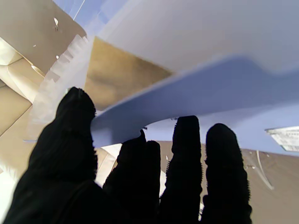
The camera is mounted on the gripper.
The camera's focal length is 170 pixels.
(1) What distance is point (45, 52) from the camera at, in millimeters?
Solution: ~504 millimeters.
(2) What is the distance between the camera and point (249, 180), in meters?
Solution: ~0.281 meters.
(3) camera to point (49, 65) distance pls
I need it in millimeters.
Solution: ~559 millimeters.
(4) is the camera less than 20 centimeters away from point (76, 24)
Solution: No.
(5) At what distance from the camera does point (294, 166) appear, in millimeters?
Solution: ~215 millimeters.
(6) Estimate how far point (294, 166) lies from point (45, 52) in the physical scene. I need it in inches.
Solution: ~24.6 inches.
